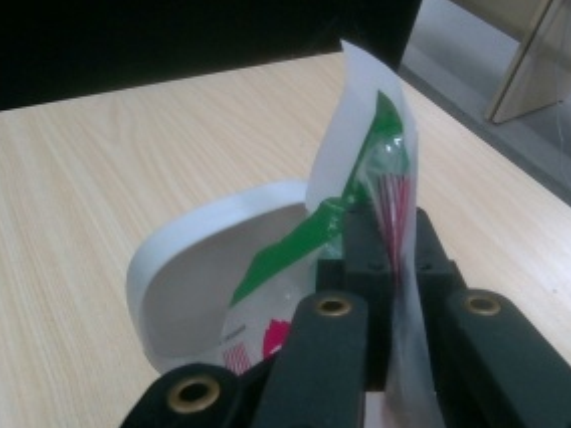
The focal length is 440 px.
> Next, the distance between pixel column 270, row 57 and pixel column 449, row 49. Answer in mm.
Just about 1578 mm.
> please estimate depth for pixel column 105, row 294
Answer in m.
Its depth is about 0.310 m.
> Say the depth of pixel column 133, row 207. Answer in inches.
Its depth is about 14.3 in.
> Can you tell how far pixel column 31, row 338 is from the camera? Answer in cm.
Around 28.5 cm.
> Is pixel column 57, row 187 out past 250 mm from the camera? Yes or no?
yes
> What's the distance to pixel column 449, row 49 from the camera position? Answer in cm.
216.2 cm or so.
